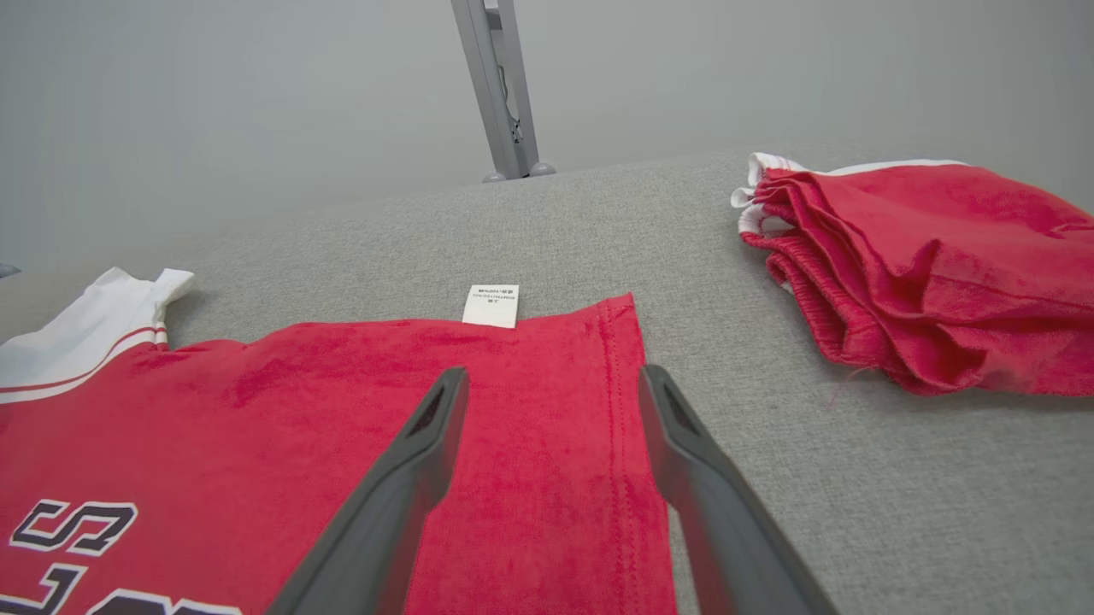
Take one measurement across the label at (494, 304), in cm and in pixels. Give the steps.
Real size ≈ 2.6 cm
Edge pixels: (465, 302), (517, 307)
Size in the image = sqrt((517 - 465)^2 + (307 - 302)^2) = 52 px
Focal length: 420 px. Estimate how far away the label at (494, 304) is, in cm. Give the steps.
Depth = focal length * real size / size in the image = 420 * 2.6 / 52 = 21.0 cm
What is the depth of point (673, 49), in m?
0.51
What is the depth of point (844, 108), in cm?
54.8
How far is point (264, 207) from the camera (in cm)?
66.6
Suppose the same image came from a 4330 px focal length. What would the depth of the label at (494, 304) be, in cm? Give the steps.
Depth = focal length * real size / size in the image = 4330 * 2.6 / 52 = 216.5 cm
